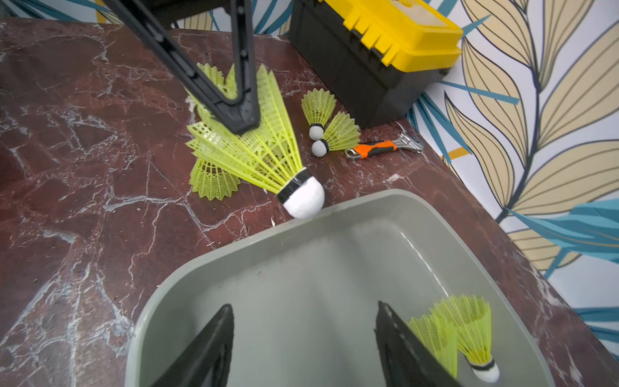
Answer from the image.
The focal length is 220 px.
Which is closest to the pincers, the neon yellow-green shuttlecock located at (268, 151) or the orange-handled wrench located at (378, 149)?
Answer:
Pretty sure it's the neon yellow-green shuttlecock.
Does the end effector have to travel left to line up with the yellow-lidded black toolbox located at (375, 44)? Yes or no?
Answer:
No.
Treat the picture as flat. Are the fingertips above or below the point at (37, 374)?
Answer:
In the picture, the fingertips are above the point at (37, 374).
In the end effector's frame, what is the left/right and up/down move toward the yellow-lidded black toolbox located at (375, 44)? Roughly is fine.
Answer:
Shift 11 cm to the right and 13 cm up.
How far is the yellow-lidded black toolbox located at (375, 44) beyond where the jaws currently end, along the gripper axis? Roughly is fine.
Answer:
Approximately 35 cm.
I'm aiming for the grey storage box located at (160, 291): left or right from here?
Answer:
Left for the grey storage box located at (160, 291).
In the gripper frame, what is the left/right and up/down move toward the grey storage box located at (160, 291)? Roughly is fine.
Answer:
The sideways and vertical offset from the gripper's axis to the grey storage box located at (160, 291) is 11 cm to the left and 5 cm down.
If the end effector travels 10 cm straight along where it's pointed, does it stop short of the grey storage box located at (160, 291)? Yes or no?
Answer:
No.
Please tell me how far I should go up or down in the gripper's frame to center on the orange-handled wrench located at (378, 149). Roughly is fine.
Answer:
The up/down offset of the orange-handled wrench located at (378, 149) from the tool axis, in the gripper's frame, is 3 cm down.
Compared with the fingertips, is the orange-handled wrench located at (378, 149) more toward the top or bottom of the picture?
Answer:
The orange-handled wrench located at (378, 149) is nearer the top of the picture than the fingertips.
